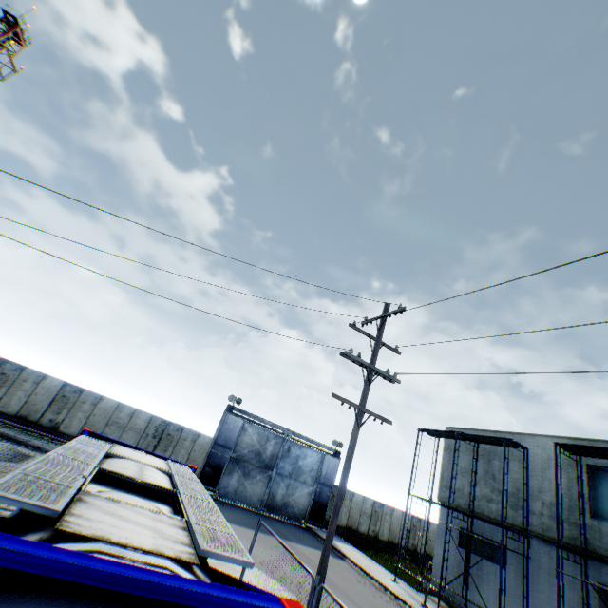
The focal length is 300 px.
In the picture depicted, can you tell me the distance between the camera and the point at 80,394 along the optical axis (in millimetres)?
20906

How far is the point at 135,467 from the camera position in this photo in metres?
5.68

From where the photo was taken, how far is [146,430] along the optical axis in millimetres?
22047

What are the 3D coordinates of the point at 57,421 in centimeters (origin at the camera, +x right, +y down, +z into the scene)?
(-1623, 772, 2002)

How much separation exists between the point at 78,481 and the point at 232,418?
22355 millimetres

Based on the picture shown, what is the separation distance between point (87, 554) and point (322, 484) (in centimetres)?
2821

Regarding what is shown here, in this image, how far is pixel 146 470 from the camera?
5.81m

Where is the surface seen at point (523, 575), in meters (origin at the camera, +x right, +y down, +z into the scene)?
(10.68, 13.17, 14.77)

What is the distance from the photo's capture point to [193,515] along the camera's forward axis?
419cm

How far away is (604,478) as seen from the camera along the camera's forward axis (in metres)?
14.8

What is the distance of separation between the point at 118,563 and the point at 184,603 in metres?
0.57

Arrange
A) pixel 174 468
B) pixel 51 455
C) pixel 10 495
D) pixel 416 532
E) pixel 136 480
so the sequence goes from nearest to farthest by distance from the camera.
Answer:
1. pixel 10 495
2. pixel 51 455
3. pixel 136 480
4. pixel 174 468
5. pixel 416 532

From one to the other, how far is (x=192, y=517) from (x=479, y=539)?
2163 centimetres

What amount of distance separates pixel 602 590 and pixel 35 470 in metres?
22.0

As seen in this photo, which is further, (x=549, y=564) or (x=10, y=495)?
(x=549, y=564)

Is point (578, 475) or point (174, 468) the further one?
point (578, 475)

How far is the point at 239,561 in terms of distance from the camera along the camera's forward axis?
3.31m

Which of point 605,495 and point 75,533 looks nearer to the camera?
point 75,533

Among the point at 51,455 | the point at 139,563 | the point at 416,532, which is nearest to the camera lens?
the point at 139,563

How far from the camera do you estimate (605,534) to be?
45.1ft

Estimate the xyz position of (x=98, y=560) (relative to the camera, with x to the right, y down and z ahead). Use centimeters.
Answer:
(-147, 184, 217)

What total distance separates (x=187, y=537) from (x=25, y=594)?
5.16 feet

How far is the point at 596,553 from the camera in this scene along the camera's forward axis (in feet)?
45.0
